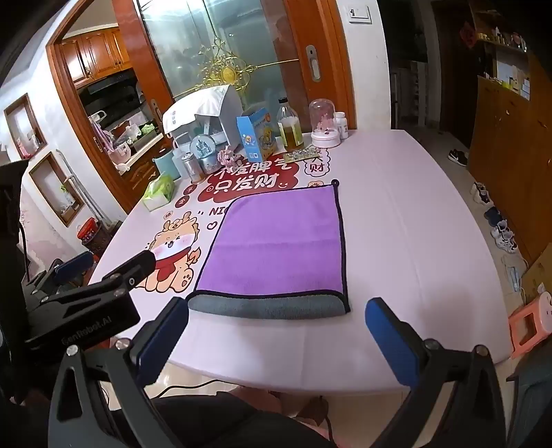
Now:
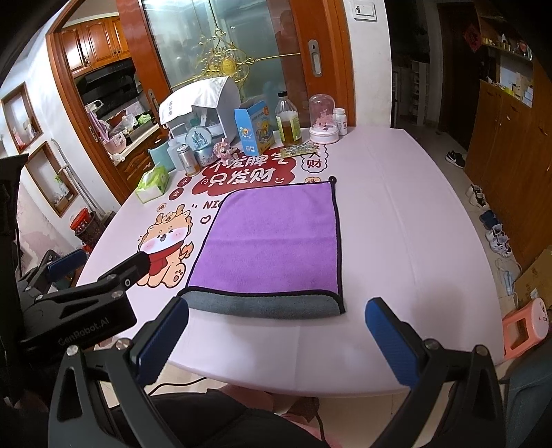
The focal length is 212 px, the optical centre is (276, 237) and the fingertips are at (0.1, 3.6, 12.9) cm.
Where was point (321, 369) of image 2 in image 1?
[327, 368]
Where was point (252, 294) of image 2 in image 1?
[259, 296]
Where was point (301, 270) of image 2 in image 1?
[306, 271]
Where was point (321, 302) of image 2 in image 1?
[326, 302]
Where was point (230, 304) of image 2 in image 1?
[237, 306]
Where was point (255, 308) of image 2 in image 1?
[262, 310]
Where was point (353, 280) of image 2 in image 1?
[357, 279]
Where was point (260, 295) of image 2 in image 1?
[267, 296]
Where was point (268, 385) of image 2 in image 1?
[274, 384]
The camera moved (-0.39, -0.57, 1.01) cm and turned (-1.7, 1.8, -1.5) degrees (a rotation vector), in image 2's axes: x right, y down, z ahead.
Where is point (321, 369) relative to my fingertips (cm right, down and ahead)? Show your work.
Match in image 1: (327, 368)
Lens distortion: too large to triangulate
Depth by eye ~ 25.9 cm
Right of the camera ~ 6.5 cm
Down from the camera ~ 19.4 cm
Offset = (right, down, depth) - fingertips = (6.5, 19.4, 25.9) - (0.1, 3.6, 12.9) = (6.4, 15.8, 13.0) cm
If I closed now, would that point be between the fingertips? no
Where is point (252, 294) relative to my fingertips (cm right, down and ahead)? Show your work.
Match in image 1: (259, 296)
Lens distortion: small
Corrected for the turn = (259, 296) rotated by (1.7, -1.8, 1.5) degrees = (251, 289)
Parallax in y = 289 - 294 = -5 px, too small to triangulate
Depth by eye ~ 35.1 cm
Right of the camera ~ -4.2 cm
Down from the camera ~ 9.9 cm
Offset = (right, down, depth) - fingertips = (-4.2, 9.9, 35.1) - (0.1, 3.6, 12.9) = (-4.3, 6.3, 22.2) cm
If I closed now, would that point be between the fingertips? no
